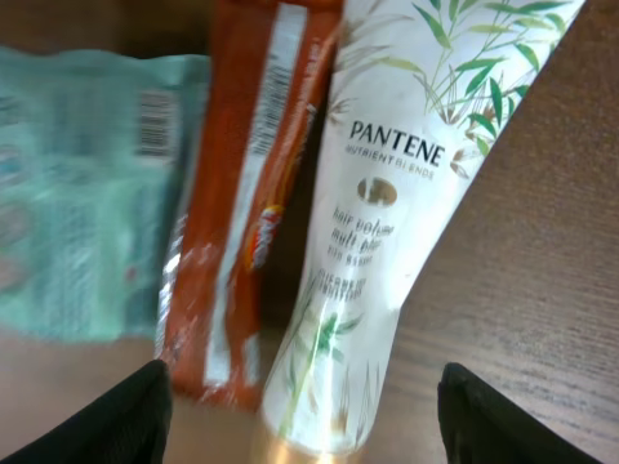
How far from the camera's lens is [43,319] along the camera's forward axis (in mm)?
155

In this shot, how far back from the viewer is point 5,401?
0.242m

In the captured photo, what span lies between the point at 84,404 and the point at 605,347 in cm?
26.7

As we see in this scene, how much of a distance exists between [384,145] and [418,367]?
0.377ft

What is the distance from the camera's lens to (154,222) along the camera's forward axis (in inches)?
6.25

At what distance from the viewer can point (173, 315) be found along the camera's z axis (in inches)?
6.66

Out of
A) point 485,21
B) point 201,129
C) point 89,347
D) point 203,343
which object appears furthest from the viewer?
point 89,347

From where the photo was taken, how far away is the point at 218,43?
5.73 inches

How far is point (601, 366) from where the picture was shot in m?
0.186

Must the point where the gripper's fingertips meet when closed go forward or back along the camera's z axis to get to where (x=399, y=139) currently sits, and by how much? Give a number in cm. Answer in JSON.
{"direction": "forward", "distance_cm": 4.1}

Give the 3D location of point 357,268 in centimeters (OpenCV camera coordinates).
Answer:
(1.7, 1.3, 14.7)

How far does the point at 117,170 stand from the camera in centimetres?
14.5

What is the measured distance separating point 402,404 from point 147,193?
15.4cm

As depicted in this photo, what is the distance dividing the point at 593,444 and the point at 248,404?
0.164 metres

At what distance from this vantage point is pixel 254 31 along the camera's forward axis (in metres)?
0.143

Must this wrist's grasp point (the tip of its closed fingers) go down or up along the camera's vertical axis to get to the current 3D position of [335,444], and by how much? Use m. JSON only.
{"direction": "down", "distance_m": 0.047}

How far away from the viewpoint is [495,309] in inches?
7.26

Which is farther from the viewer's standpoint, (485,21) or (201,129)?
(201,129)

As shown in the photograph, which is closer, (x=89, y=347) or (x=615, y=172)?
(x=615, y=172)

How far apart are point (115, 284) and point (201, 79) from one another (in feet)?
0.277

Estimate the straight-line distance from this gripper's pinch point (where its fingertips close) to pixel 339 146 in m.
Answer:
0.080

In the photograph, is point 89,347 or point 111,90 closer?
point 111,90

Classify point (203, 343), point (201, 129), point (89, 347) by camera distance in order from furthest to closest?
point (89, 347), point (203, 343), point (201, 129)

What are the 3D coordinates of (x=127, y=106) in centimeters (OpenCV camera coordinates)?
(-6.4, -4.4, 14.5)

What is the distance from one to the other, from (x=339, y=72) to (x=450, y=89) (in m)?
0.037

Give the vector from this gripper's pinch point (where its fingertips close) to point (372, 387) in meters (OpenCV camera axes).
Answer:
(0.026, 0.025, 0.066)

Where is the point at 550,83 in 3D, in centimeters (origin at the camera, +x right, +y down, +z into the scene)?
(8.9, -5.5, 15.4)
